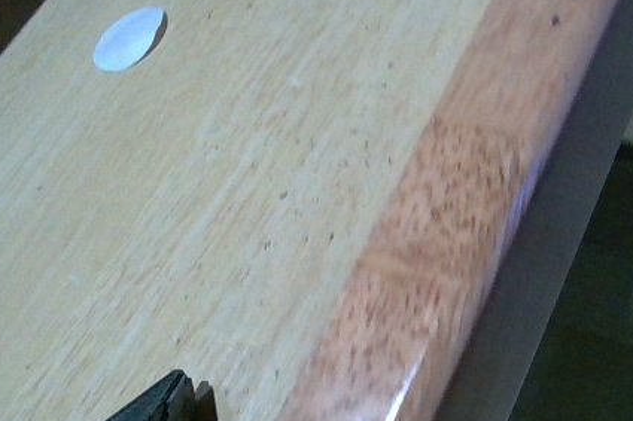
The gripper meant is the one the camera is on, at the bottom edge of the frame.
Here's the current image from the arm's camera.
Along the approach direction, how far must the gripper still advance to reach the white round sticker? Answer in mm.
96 mm
Gripper needs to face the white round sticker. What's the shift across and up/down? Answer in mm.
Left by 78 mm, up by 45 mm
